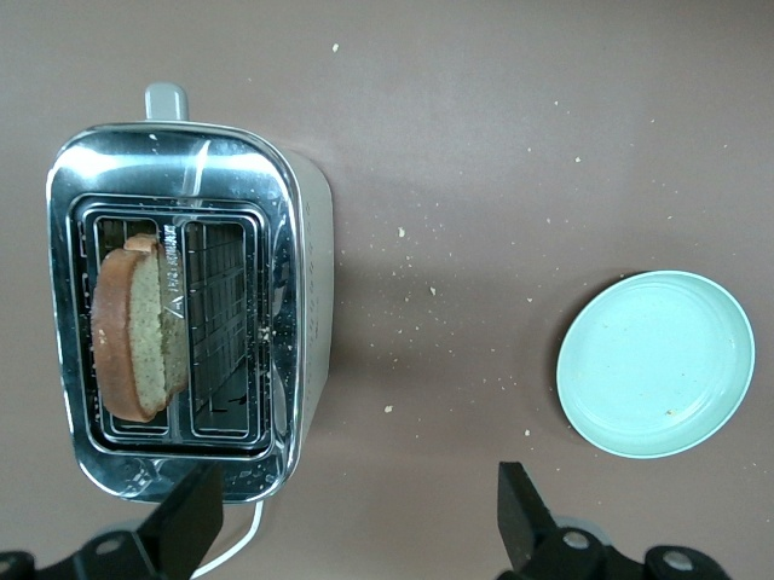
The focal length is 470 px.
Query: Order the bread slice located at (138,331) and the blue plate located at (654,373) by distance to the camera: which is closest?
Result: bread slice
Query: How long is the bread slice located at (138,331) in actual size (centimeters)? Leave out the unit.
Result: 10.6
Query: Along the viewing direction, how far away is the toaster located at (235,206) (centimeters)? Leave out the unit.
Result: 27.2
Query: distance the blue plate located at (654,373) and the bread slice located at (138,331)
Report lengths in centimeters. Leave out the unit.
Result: 47.9
